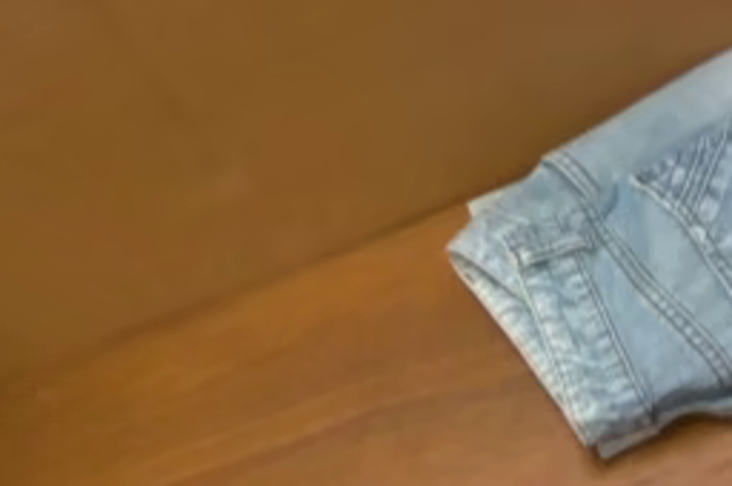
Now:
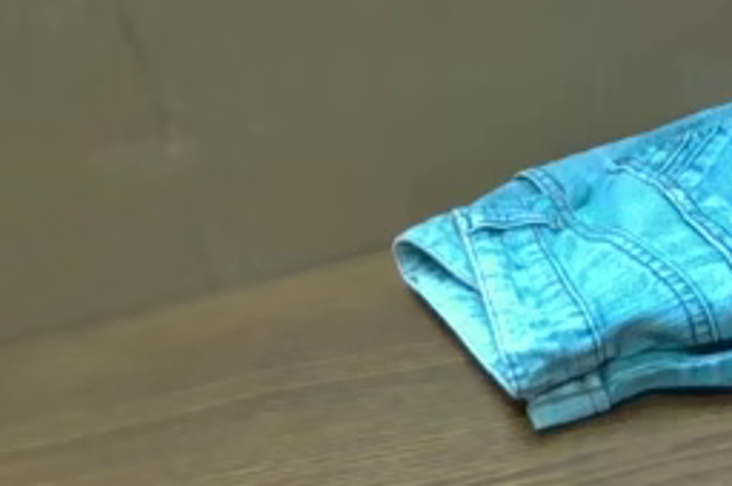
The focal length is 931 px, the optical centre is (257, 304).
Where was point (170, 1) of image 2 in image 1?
[204, 75]
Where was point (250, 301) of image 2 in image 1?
[320, 290]
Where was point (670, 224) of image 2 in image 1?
[695, 269]
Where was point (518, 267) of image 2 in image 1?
[568, 304]
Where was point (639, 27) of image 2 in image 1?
[645, 6]
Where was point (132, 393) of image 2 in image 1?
[249, 410]
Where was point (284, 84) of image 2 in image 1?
[320, 116]
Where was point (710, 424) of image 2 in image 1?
out of view
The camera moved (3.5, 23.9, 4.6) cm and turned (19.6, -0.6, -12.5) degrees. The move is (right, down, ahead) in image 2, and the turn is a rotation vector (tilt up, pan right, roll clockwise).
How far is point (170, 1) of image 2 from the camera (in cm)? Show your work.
In image 1: (204, 75)
Lens distortion: small
Without the rotation = (204, 75) rotated by (-19.6, 0.6, 12.5) degrees = (230, 391)
Disparity in y = 391 - 1 = 390 px
Pixels from centre = 391 - 304 = 87 px
Depth = (focal length × move down - pixels from centre × move ahead) / disparity = (931 × 23.9 - 87 × 4.6) / 390 = (22250.9 - 400.2) / 390 = 21850.7 / 390 = 56.0 cm
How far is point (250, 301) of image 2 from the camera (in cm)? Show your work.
In image 1: (320, 290)
Lens distortion: small
Without the rotation = (320, 290) rotated by (-19.6, 0.6, 12.5) degrees = (299, 634)
Disparity in y = 634 - 301 = 333 px
Pixels from centre = 634 - 304 = 330 px
Depth = (focal length × move down - pixels from centre × move ahead) / disparity = (931 × 23.9 - 330 × 4.6) / 333 = (22250.9 - 1518) / 333 = 20732.9 / 333 = 62.3 cm
